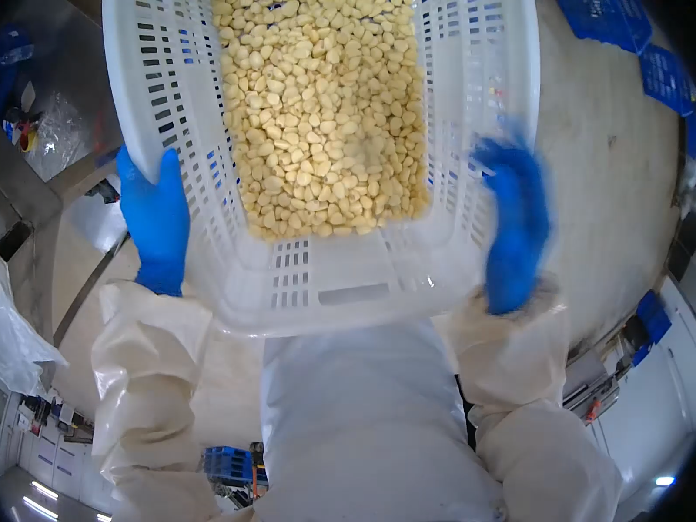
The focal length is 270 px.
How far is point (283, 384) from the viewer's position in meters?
0.400

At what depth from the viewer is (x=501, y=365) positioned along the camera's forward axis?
220mm

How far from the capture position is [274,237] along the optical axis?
0.497m

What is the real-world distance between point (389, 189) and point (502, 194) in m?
0.314

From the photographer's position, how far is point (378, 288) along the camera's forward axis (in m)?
0.397

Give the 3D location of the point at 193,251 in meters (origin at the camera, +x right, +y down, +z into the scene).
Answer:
(-0.183, -0.012, 0.278)

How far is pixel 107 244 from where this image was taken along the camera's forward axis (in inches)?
30.15

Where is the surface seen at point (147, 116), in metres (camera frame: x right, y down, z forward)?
(-0.187, -0.140, 0.172)

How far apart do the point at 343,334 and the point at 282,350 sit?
0.126 meters

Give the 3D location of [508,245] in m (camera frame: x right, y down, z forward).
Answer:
(0.119, -0.012, 0.172)

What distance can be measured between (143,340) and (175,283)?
62 millimetres

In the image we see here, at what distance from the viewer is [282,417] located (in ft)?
1.220

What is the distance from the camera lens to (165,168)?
19.9cm

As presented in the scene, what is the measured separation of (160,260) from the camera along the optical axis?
193 mm

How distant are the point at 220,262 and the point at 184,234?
0.465 feet

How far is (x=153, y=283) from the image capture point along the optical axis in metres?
0.192

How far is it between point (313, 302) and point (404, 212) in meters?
0.257
